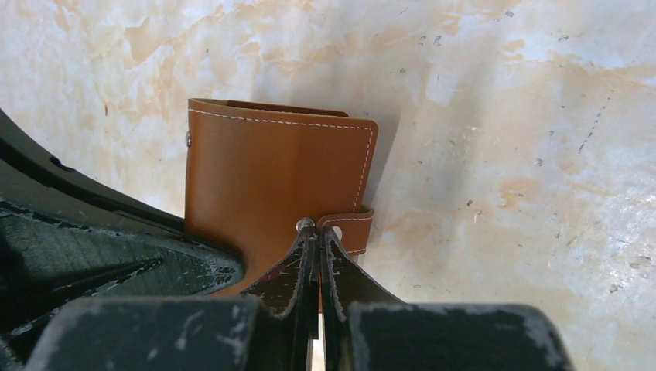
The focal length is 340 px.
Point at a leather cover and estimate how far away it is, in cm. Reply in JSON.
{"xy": [278, 158], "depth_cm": 13.9}
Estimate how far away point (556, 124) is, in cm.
13.0
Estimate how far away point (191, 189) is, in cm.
14.1
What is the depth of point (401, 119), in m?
0.16
